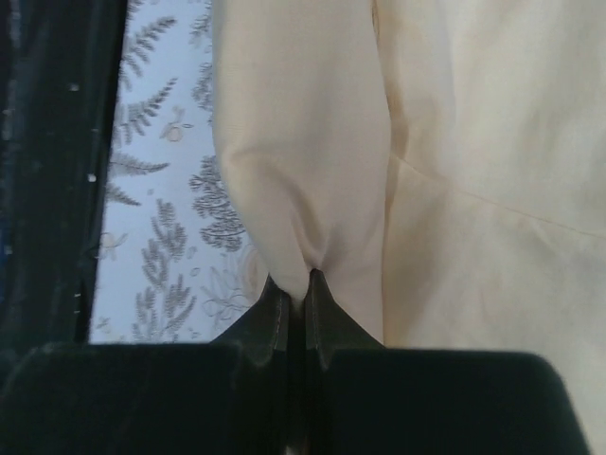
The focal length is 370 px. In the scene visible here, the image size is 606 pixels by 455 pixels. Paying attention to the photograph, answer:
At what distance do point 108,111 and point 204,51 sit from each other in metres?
0.067

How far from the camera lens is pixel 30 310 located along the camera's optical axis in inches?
9.18

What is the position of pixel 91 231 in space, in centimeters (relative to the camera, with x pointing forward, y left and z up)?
(21.4, 12.3, 0.0)

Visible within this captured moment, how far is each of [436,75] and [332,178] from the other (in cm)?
6.4

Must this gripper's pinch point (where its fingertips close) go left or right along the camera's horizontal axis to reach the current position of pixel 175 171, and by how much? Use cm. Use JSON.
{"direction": "left", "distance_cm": 6.5}

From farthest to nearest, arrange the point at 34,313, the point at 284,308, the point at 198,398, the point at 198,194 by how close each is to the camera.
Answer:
the point at 34,313, the point at 198,194, the point at 284,308, the point at 198,398

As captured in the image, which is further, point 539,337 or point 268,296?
point 539,337

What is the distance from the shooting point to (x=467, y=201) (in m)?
0.154

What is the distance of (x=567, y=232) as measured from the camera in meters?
0.145

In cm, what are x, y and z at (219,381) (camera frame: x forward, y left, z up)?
(3.2, 0.7, -1.3)

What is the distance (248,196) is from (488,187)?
9.9 centimetres

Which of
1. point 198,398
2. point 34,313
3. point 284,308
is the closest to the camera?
point 198,398

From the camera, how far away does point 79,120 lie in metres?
0.210

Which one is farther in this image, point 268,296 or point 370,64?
point 370,64

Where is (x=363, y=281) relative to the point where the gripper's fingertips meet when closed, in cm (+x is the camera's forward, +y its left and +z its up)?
(0.8, -2.7, -0.2)

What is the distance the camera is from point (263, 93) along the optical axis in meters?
0.119

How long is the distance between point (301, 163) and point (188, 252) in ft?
0.319

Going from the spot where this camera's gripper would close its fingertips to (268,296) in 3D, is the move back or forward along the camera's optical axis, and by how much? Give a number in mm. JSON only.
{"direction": "back", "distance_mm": 37}

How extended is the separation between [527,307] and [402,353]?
14.5 cm

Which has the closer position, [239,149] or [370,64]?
[239,149]

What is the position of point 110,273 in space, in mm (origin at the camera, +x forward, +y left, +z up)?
(211, 110, -24)

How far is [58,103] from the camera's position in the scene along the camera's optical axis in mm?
212

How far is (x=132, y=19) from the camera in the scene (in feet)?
0.627

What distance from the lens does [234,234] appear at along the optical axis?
18.7 cm

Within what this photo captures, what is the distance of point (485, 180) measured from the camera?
15.1cm

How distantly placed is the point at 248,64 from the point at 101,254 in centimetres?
15.0

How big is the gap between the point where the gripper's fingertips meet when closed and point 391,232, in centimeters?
4.6
